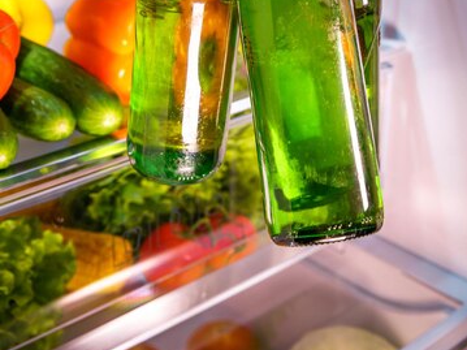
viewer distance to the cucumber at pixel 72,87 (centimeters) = 120
